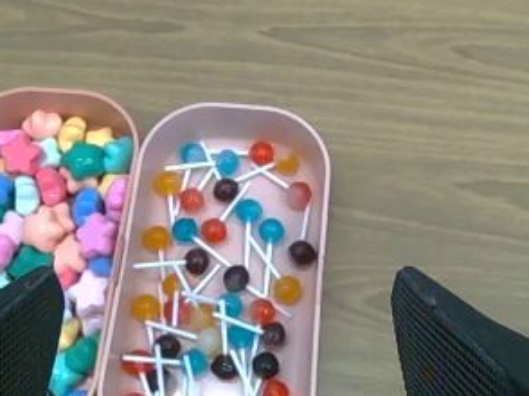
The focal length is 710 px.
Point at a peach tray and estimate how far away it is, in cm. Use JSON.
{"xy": [222, 125], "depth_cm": 40.1}
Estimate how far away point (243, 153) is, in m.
0.409
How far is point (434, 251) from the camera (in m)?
0.395
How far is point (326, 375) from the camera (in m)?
0.370
